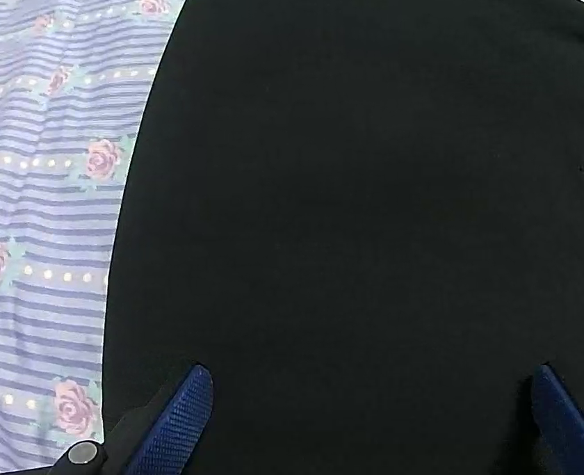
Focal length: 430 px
does the spot at (555, 95) sit closer to the lens than the spot at (458, 222) does
Return a boolean.
Answer:
false
does the spot at (531, 138) sit closer to the lens than the spot at (210, 443) does
Return a boolean.
Answer:
false
does the spot at (40, 438) sit closer to the lens than the spot at (553, 83) does
Return a boolean.
Answer:
true
Please compute the straight-line distance between the spot at (40, 438) and the spot at (553, 83). Answer in centimeters. Reply in plain English.
Answer:
Around 25.8 centimetres.
